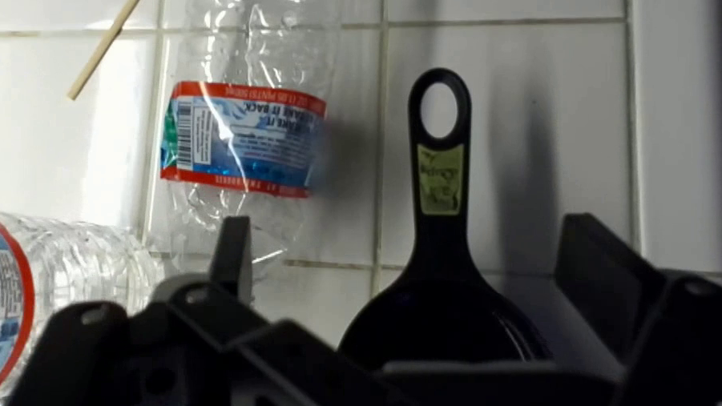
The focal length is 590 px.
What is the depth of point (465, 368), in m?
0.097
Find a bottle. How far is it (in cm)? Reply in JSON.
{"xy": [245, 113], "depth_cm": 22.4}
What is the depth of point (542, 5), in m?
0.262
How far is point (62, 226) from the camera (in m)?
0.226
